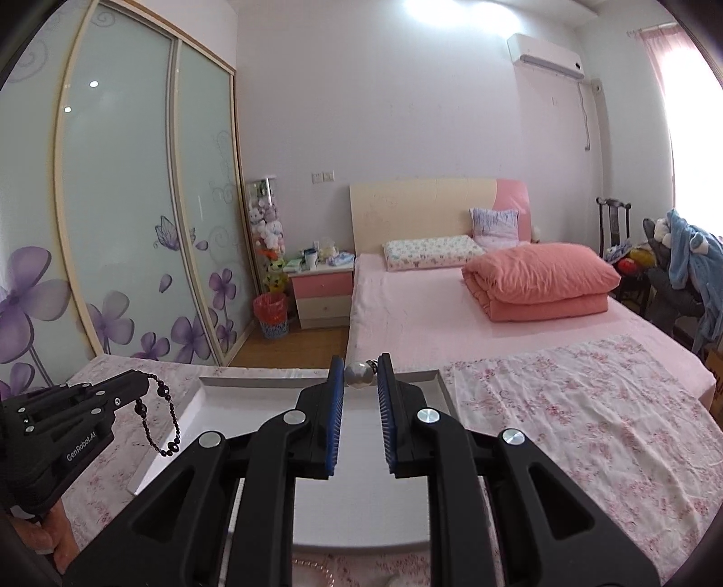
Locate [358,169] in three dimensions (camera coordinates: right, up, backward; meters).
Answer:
(-0.021, 0.951, -2.001)

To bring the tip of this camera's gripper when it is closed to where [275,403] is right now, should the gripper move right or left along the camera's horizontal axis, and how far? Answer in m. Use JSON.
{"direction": "left", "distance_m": 0.109}

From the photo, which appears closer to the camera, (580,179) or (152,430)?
(152,430)

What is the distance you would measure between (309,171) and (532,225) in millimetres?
1912

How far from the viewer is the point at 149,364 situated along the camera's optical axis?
0.418 metres

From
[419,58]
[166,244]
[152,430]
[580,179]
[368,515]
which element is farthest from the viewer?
[580,179]

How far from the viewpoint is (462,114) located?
1.798m

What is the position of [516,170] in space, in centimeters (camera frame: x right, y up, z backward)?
(131.4, 103.8, -193.0)

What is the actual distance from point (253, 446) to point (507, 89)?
273.8 centimetres

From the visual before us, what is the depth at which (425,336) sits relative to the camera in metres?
1.025

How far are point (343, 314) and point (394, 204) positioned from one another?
904 millimetres

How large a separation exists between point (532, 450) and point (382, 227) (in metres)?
2.084

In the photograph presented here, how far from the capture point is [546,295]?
93.1cm

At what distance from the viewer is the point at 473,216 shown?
194.2cm

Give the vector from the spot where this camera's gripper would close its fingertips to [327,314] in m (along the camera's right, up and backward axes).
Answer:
(-0.244, -0.121, -1.887)

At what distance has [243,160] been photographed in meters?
1.971

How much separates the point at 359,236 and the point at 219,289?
1.087 meters

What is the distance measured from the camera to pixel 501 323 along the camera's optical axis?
1.032 meters

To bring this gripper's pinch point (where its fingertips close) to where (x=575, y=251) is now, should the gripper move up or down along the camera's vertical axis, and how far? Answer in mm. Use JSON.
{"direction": "up", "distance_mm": 232}

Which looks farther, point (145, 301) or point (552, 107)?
point (552, 107)

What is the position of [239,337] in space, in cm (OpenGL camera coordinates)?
(-89.6, -33.0, -190.4)

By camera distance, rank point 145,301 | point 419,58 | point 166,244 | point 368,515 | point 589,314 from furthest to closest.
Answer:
point 419,58, point 166,244, point 145,301, point 589,314, point 368,515

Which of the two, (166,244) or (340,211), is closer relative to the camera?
(166,244)

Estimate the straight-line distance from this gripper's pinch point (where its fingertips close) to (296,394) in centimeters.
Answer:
23.2

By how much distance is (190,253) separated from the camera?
1.369 meters

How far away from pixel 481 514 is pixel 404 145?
7.374 feet

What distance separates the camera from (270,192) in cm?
193.1
